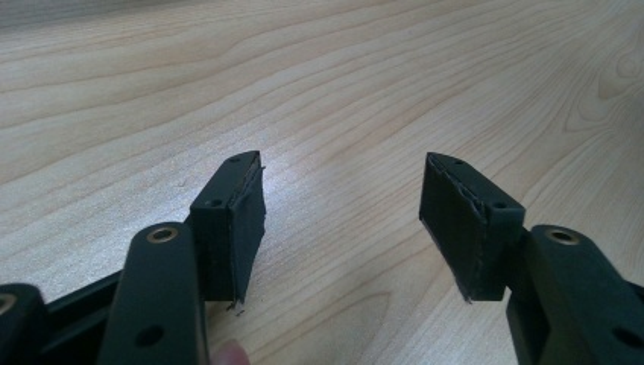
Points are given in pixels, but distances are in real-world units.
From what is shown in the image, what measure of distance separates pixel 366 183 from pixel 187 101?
0.081m

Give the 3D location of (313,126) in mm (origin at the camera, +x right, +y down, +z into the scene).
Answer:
(-4, -25, 147)

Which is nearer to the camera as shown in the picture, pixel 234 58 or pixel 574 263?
pixel 574 263

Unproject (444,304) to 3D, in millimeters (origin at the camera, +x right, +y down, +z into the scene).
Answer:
(49, 49, 131)

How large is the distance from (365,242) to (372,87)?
0.083 meters

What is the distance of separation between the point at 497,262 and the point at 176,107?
12.0 cm

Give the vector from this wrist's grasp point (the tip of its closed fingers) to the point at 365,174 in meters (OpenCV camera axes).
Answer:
(0.014, 0.001, 0.038)

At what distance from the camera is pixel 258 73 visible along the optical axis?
0.488 feet

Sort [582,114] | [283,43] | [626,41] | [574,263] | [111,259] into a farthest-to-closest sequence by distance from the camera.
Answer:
[626,41] → [582,114] → [283,43] → [111,259] → [574,263]

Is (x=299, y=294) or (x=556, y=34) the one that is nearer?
(x=299, y=294)

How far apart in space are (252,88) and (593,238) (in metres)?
0.196

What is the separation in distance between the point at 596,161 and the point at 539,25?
0.427 ft

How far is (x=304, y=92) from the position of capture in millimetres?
153

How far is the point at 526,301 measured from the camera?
0.233ft

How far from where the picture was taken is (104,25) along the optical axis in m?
0.132

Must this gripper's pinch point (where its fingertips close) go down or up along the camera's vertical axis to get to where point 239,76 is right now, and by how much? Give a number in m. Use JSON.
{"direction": "up", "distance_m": 0.042}

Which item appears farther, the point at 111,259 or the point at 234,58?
the point at 234,58

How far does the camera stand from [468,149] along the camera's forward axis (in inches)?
6.90

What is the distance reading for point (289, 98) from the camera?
149mm

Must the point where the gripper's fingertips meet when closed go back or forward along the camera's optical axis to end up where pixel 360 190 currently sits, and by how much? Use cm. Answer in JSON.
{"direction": "forward", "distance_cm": 3.3}

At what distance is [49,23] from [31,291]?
118mm

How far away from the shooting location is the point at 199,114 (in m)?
0.130

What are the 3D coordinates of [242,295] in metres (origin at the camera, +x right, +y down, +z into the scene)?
(-0.019, 0.027, 0.080)

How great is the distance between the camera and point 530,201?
0.175 meters

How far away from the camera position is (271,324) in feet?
0.351

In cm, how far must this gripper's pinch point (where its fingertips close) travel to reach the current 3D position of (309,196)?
2.8

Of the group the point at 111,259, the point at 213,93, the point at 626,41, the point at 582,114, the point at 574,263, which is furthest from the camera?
the point at 626,41
